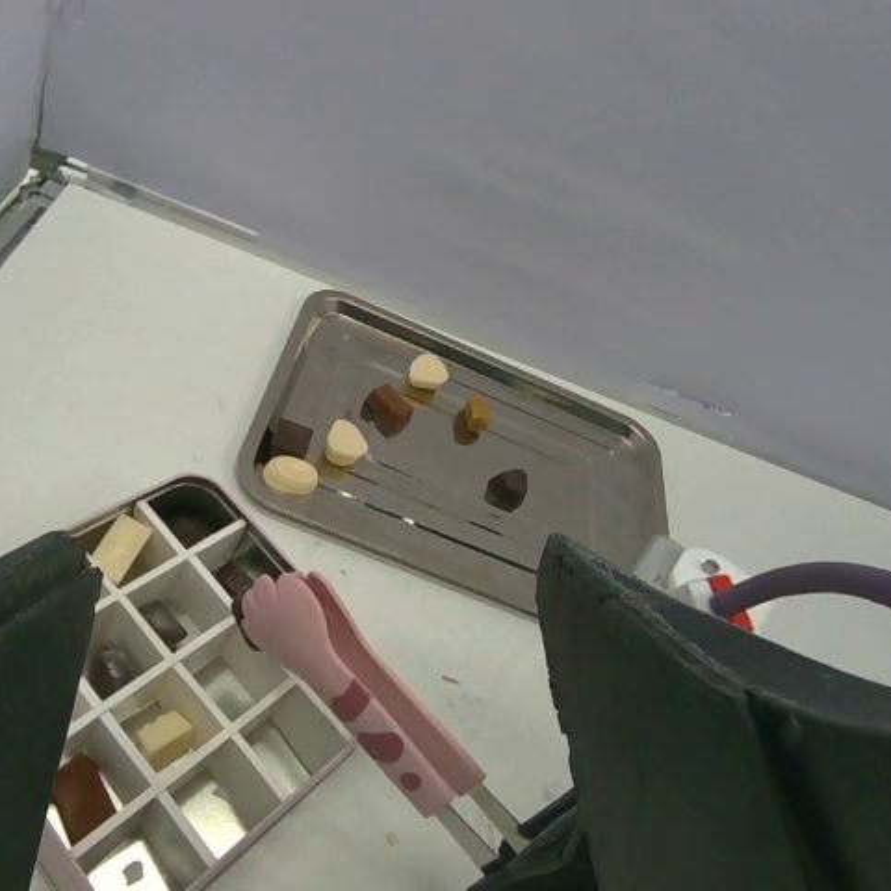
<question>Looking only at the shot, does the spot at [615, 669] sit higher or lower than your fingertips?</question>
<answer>Lower</answer>
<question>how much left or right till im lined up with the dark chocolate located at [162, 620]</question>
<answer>Left 9.1 cm</answer>
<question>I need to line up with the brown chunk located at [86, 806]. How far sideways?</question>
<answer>Left 10.9 cm</answer>
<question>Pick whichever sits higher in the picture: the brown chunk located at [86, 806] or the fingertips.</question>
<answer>The fingertips</answer>
